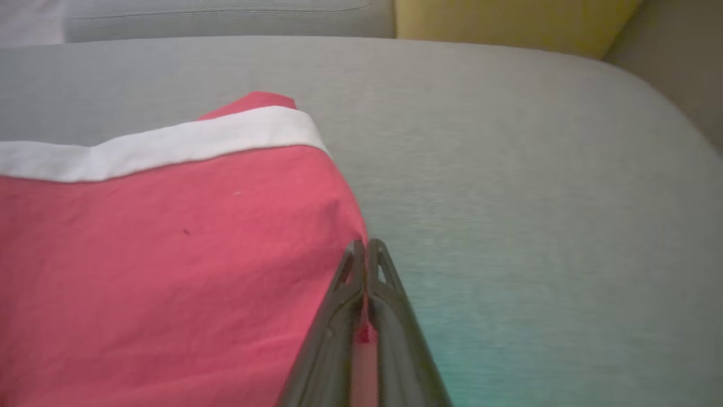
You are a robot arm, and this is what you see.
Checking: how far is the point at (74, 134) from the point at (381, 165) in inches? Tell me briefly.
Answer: About 9.0 inches, straight-line.
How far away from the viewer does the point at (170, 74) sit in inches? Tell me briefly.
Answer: I'd say 9.7 inches.
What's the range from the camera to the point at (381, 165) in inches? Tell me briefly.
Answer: Looks like 7.5 inches.
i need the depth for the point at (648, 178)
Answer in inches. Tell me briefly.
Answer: 8.1 inches.
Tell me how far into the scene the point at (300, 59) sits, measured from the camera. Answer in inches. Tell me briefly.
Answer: Around 10.6 inches.
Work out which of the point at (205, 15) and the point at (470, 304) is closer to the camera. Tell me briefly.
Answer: It's the point at (470, 304).
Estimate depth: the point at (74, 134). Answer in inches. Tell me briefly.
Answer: I'd estimate 7.7 inches.
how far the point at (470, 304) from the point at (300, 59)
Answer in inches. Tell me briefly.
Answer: Roughly 10.4 inches.
